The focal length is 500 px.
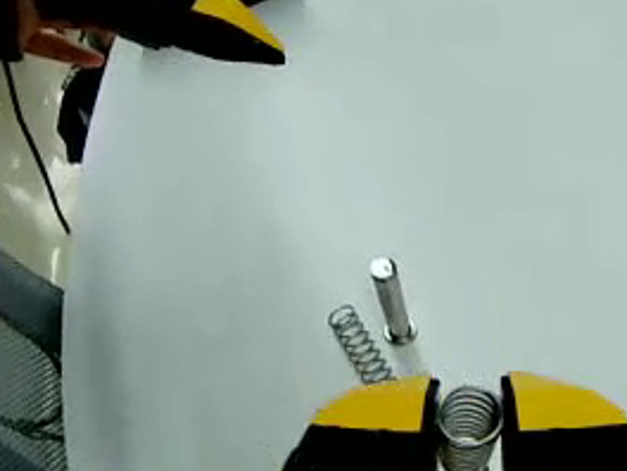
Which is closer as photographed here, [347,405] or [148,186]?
[347,405]

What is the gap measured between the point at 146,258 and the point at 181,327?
0.070 m

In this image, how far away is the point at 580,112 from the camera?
1.113 ft

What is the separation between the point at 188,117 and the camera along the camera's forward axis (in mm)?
459

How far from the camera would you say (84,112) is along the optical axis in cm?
91.8

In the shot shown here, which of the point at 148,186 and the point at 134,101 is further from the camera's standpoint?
the point at 134,101

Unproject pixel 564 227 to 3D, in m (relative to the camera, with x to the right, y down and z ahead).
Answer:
(0.149, -0.002, 0.275)

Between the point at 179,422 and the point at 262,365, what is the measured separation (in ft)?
0.193

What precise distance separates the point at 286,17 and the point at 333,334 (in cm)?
43.8

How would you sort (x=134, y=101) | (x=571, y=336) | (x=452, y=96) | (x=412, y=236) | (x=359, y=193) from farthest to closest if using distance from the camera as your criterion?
(x=134, y=101), (x=452, y=96), (x=359, y=193), (x=412, y=236), (x=571, y=336)

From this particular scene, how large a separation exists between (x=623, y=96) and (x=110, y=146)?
0.470 meters

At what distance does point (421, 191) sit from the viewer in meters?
0.326

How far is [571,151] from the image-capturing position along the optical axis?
12.42 inches

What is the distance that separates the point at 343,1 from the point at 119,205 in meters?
0.372

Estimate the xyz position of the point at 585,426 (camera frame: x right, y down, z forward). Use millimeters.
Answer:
(45, 37, 77)

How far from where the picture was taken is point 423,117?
379 millimetres

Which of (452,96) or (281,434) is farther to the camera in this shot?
(452,96)

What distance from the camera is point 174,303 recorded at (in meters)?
0.313

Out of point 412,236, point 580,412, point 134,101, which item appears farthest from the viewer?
point 134,101

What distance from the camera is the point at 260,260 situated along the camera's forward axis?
1.051 feet

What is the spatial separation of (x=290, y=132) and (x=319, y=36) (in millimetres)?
172

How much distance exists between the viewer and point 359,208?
0.329 meters

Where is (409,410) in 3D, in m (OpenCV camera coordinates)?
(0.016, 0.034, 0.091)
